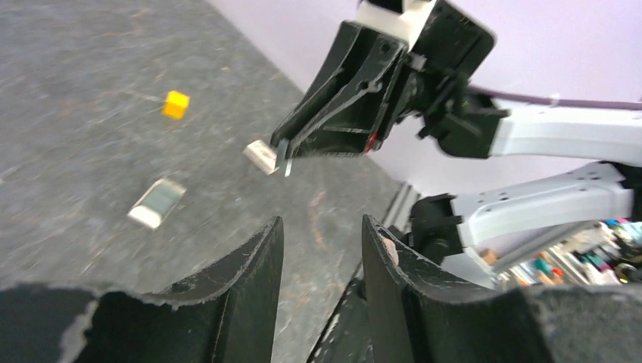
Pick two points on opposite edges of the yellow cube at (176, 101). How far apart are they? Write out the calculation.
Real size ~ 3.8 cm
Endpoints: (171, 117), (180, 92)
Size in pixels = sqrt((180 - 171)**2 + (117 - 92)**2) = 27 px
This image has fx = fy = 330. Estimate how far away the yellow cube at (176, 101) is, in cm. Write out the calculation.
Depth = focal length * real size / size in pixels = 330 * 3.8 / 27 = 46.4 cm
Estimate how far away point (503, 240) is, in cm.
78.0
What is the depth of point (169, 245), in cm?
34.7
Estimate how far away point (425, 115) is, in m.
0.356
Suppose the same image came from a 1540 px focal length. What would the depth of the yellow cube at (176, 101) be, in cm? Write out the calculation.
Depth = focal length * real size / size in pixels = 1540 * 3.8 / 27 = 216.7 cm
